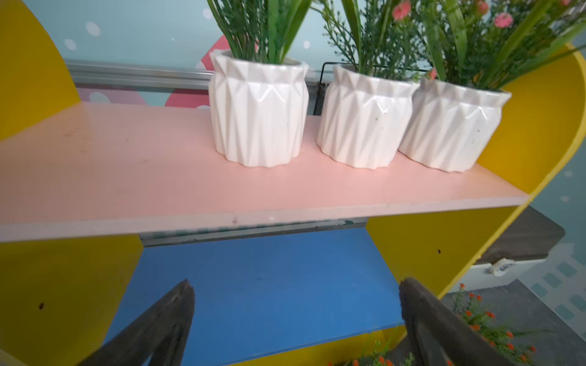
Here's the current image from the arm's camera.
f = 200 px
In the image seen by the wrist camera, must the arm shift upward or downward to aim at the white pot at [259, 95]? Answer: Up.
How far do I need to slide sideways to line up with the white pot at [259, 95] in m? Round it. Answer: Left by 0.03 metres.
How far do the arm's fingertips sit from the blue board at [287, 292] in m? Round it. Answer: 0.31 metres.
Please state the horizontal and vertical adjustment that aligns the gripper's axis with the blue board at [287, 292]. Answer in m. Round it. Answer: Left by 0.01 metres, then down by 0.25 metres.
